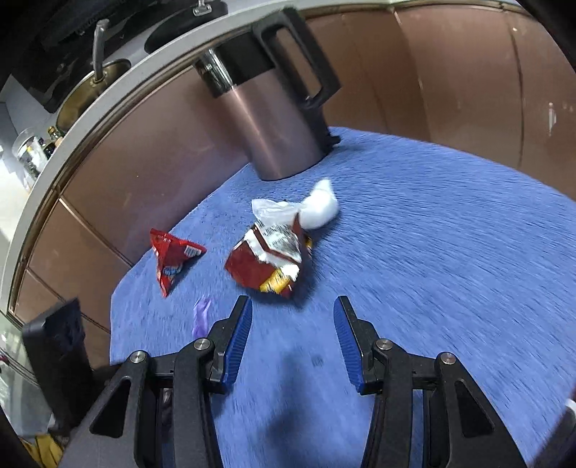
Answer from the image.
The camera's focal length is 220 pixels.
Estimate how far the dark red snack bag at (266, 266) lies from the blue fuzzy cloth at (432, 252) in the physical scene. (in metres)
0.140 m.
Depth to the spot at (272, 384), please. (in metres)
0.141 m.
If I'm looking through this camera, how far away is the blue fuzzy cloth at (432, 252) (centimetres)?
15.1 cm.
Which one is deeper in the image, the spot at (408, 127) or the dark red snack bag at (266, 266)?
The spot at (408, 127).
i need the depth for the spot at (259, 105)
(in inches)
10.1 in.
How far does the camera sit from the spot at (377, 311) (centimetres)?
14.5 cm.
